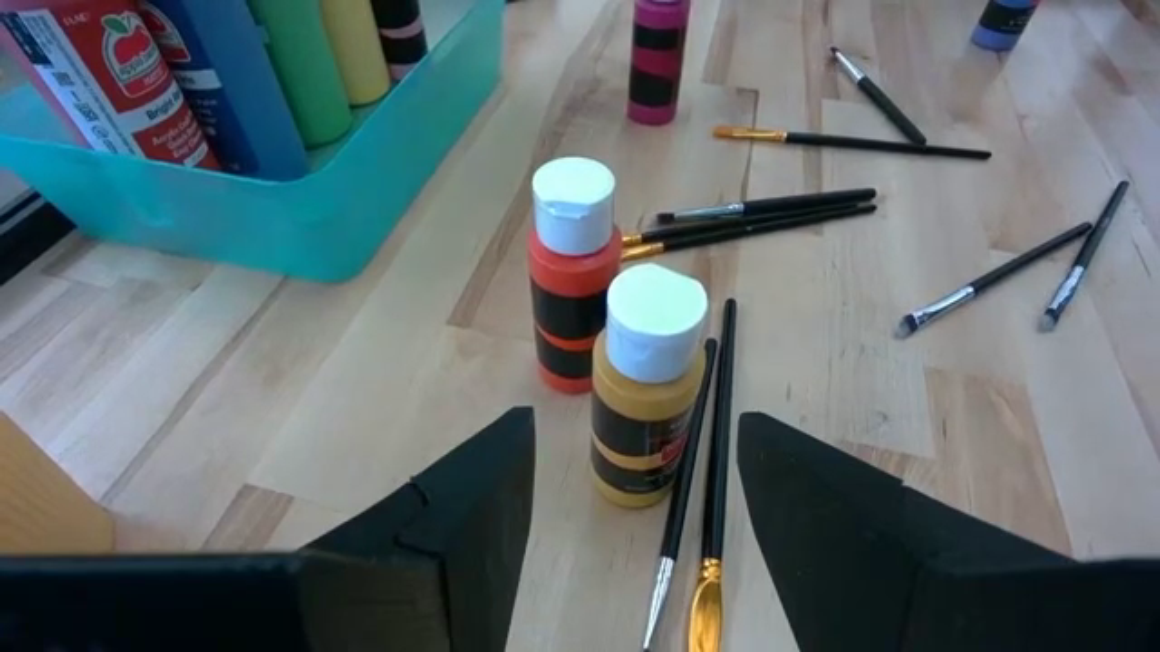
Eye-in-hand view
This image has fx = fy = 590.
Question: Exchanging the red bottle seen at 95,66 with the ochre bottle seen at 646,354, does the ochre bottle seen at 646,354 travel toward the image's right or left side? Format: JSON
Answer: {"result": "left"}

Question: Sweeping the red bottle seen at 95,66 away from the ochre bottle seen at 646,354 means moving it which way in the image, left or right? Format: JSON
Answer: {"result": "left"}

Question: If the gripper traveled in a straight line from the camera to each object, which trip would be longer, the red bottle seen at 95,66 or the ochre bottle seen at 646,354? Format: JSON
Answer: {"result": "the red bottle"}

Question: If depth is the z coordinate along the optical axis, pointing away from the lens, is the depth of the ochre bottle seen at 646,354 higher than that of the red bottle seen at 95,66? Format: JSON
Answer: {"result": "no"}

